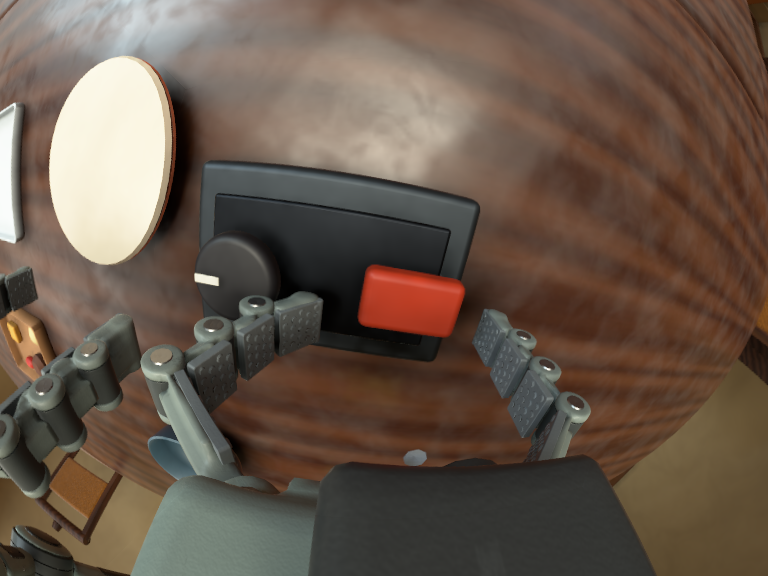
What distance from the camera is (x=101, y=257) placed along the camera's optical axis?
0.14 metres

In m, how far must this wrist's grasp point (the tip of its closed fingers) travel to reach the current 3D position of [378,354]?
0.03

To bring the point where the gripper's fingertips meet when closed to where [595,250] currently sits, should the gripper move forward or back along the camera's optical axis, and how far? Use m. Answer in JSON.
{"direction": "forward", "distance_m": 0.029}

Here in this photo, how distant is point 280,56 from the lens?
0.412 ft

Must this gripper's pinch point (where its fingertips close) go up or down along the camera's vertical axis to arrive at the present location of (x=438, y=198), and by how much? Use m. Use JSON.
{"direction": "up", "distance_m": 0.057}

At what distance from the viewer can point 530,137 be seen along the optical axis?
5.83 inches

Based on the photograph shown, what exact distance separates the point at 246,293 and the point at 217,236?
0.03 m

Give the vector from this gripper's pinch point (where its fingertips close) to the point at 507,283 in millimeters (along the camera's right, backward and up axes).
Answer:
(84, -37, 17)

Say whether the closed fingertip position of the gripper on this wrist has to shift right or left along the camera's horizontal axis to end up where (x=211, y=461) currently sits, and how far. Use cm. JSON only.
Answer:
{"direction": "left", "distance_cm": 3.9}

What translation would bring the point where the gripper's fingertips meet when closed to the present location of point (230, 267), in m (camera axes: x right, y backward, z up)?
(-0.064, 0.037, 0.023)

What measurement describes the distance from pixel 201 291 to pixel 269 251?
39mm

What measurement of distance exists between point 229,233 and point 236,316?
38 millimetres

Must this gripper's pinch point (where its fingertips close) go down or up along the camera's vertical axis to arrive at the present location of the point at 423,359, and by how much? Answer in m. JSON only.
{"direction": "down", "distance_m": 0.029}

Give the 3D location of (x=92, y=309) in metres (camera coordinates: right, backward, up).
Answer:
(-0.287, -0.187, -0.021)

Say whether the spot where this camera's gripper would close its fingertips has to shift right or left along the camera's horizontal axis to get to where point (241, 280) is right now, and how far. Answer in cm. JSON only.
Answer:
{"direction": "left", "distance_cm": 5.9}

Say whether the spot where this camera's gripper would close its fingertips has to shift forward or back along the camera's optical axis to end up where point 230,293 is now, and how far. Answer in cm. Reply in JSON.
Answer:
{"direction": "back", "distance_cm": 3.2}

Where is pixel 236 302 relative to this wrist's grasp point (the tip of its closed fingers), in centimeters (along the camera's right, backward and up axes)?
(-6.4, 3.1, 0.8)

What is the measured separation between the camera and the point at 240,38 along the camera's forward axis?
11.7cm

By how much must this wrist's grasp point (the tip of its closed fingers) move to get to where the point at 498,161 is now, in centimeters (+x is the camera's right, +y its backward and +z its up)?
(6.9, -0.6, 8.9)

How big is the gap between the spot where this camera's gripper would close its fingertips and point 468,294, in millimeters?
70
